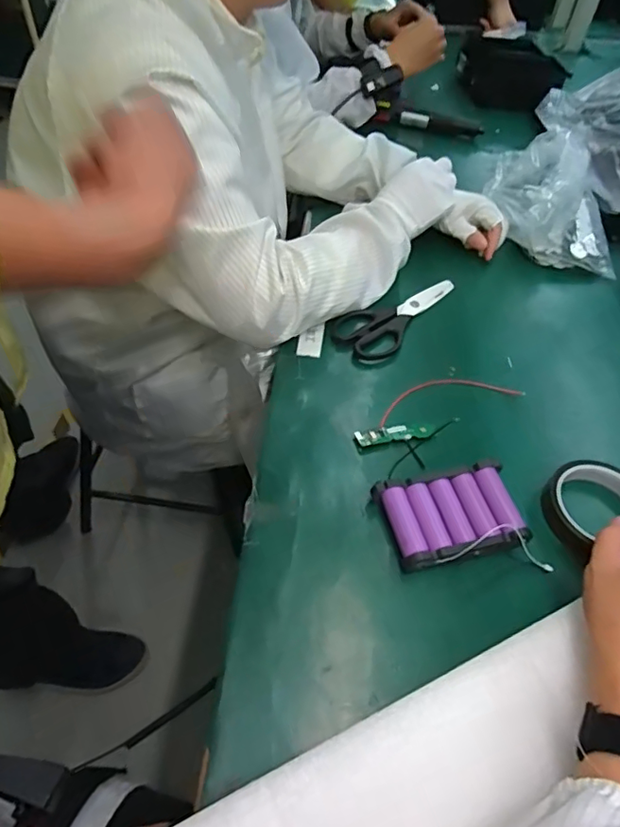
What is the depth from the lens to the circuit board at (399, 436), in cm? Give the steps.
Opposite edges: (353, 441), (435, 428)
True size across the view ~ 8.0 cm
Size in the image = sqrt((435 - 353)**2 + (441 - 428)**2) = 83 px
Focal length ~ 530 px
Distance from the camera = focal length * true size / size in the image = 530 * 8.0 / 83 = 51.1 cm
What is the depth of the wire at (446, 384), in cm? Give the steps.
Opposite edges: (378, 425), (523, 392)
True size across the view ~ 15.6 cm
Size in the image = sqrt((523 - 378)**2 + (425 - 392)**2) = 149 px
Distance from the camera = focal length * true size / size in the image = 530 * 15.6 / 149 = 55.5 cm
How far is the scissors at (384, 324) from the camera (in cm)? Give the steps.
Opposite edges: (330, 331), (454, 289)
True size across the view ~ 15.8 cm
Size in the image = sqrt((454 - 330)**2 + (331 - 289)**2) = 131 px
Distance from the camera = focal length * true size / size in the image = 530 * 15.8 / 131 = 63.9 cm
